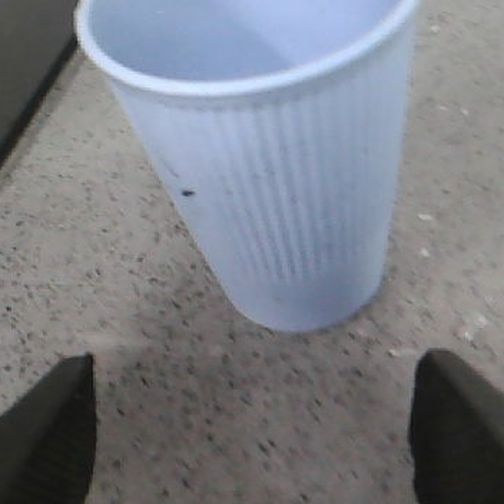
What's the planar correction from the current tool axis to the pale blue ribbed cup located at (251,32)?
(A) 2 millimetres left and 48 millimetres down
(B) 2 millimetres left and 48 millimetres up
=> B
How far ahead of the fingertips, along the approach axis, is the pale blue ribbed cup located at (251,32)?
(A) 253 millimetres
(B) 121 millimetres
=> B
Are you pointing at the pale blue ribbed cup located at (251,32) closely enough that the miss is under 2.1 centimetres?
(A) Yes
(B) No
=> B
